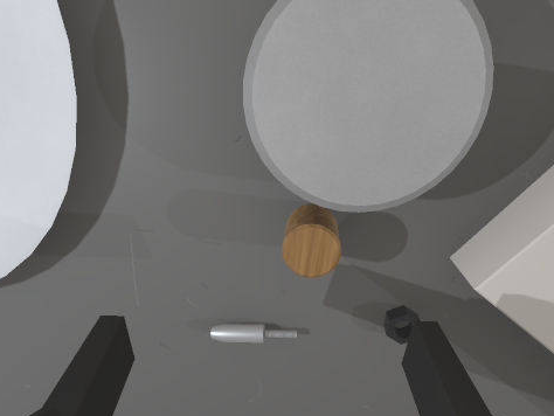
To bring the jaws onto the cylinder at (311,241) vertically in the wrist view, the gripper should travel 16 mm up.
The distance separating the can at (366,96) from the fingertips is 90 mm.
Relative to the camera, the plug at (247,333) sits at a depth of 198 mm.
